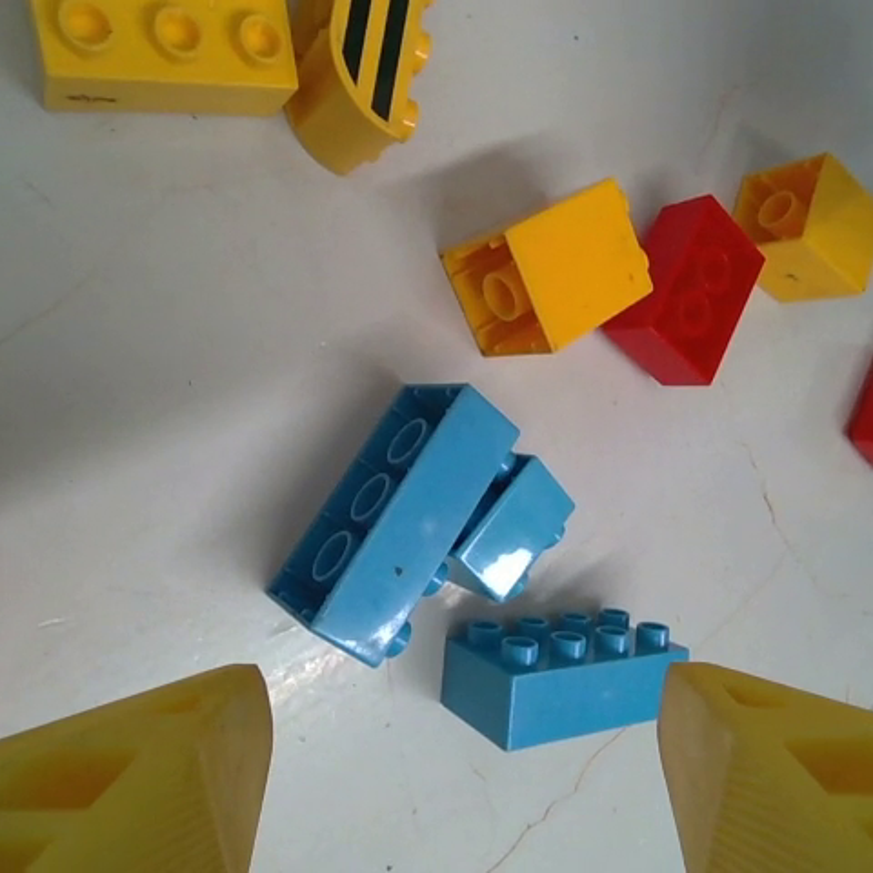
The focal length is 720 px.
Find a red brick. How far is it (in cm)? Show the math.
Pixel: (688, 293)
Opposite edges: (648, 373), (724, 209)
Size in pixels = √((724 − 648)² + (373 − 209)²) = 181 px
True size ≈ 5.3 cm
Distance from the camera = focal length × true size / size in pixels = 720 × 5.3 / 181 = 21.1 cm
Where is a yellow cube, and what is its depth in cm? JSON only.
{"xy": [546, 268], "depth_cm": 17.1}
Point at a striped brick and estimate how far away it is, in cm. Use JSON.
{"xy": [364, 82], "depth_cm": 14.5}
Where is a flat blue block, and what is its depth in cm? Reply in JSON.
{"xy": [561, 682], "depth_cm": 18.0}
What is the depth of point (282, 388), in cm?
17.2
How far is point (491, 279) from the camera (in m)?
0.183
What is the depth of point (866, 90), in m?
0.288
